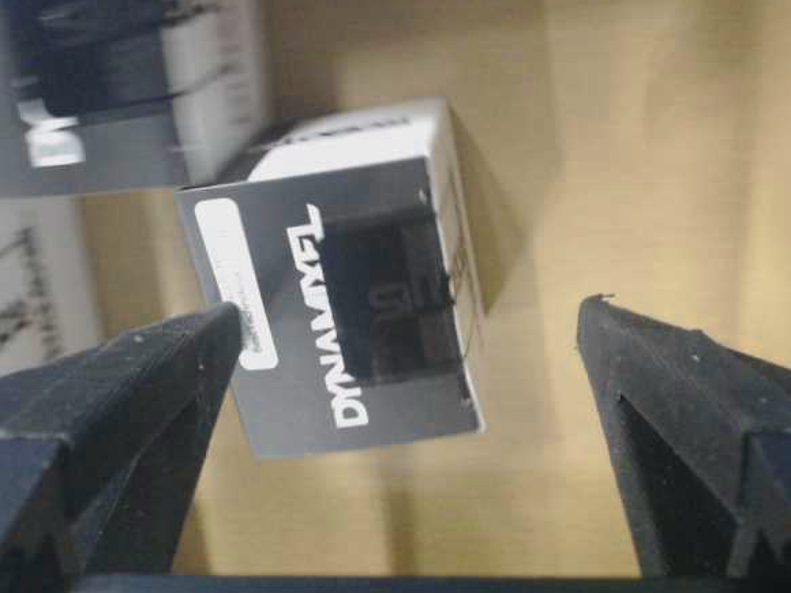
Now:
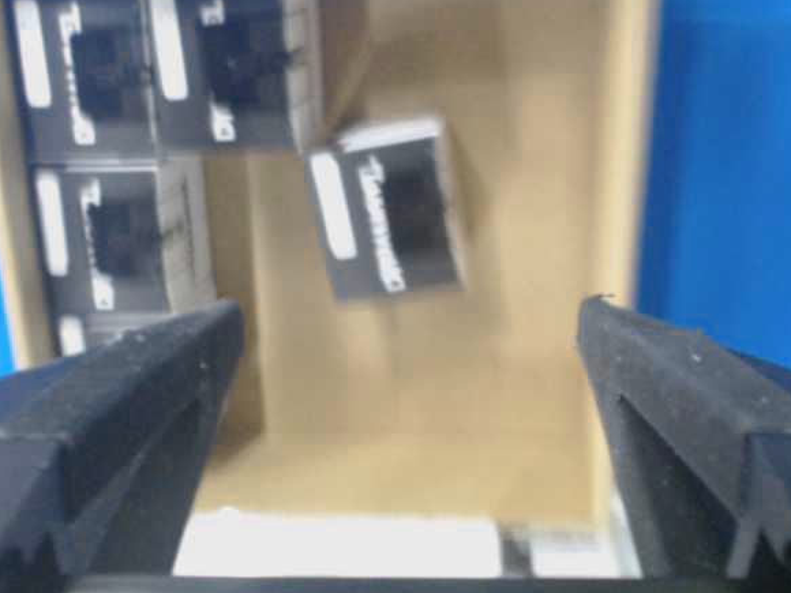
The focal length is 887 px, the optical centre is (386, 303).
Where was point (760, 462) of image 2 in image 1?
on the gripper
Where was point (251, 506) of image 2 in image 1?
out of view
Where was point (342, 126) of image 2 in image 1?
[294, 121]
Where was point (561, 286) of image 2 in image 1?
hidden
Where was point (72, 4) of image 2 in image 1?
out of view
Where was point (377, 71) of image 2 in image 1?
[350, 18]
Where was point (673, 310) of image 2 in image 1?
out of view
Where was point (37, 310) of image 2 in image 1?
out of view
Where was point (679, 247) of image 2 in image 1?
out of view
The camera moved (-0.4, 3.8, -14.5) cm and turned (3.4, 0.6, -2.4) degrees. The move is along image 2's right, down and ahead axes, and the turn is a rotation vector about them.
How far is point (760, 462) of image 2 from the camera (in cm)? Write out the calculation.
Same point in image 1: it moves with the camera, so can't triangulate
Depth by eye ≈ 9.0 cm
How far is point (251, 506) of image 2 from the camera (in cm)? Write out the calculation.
Same point in image 1: out of view, so can't triangulate
Depth by eye ≈ 36.1 cm
